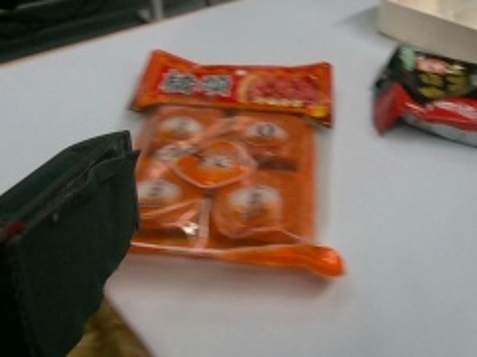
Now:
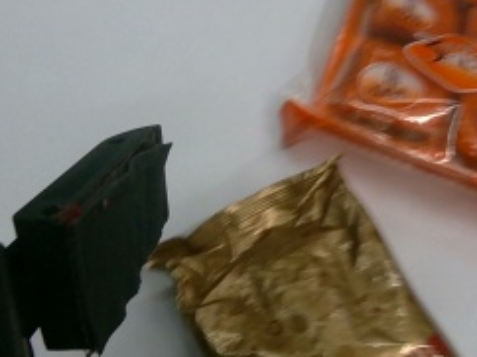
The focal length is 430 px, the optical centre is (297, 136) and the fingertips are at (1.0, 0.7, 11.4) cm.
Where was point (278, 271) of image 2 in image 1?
out of view
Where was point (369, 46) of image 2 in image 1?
[143, 168]
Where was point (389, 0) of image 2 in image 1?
[164, 125]
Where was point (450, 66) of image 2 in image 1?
[206, 167]
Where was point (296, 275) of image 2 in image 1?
out of view
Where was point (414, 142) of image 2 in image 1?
[174, 239]
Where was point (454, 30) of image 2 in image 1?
[219, 136]
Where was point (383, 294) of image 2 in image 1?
out of view
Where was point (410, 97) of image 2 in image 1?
[167, 203]
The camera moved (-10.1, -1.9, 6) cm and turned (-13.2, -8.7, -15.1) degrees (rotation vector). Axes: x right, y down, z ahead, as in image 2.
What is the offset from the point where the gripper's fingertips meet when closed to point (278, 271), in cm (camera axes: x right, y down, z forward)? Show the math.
In image 1: out of view, so can't triangulate
Depth by eye ~ 16.1 cm
Right of the camera = (x - centre x) * depth / focal length = (278 - 297) * 16.1 / 430 = -0.7 cm
Down from the camera = (y - centre y) * depth / focal length = (271 - 136) * 16.1 / 430 = 5.1 cm
From the fingertips = (right, down, depth) - fingertips = (-0.7, 5.1, 16.1) - (1.0, 0.7, 11.4) = (-1.7, 4.4, 4.7) cm
If I closed now, would that point be between the fingertips? no
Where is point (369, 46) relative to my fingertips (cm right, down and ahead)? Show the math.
In image 1: (143, 168)
Lens distortion: small
Without the rotation = (143, 168) rotated by (13.2, 8.7, 15.1) degrees = (221, 38)
Shift in x = 221 - 369 = -148 px
Pixels from centre = 221 - 297 = -76 px
Depth = (focal length * move right - pixels from centre * move ahead) / shift = (430 * (-10.1) - (-76) * 6) / (-148) = (-4343 - (-456)) / (-148) = -3887 / (-148) = 26.3 cm
Right of the camera = (x - centre x) * depth / focal length = (369 - 297) * 26.3 / 430 = 4.4 cm
Down from the camera = (y - centre y) * depth / focal length = (46 - 136) * 26.3 / 430 = -5.5 cm
From the fingertips = (right, down, depth) - fingertips = (4.4, -5.5, 26.3) - (1.0, 0.7, 11.4) = (3.4, -6.2, 14.9) cm
If I closed now, would that point be between the fingertips? no
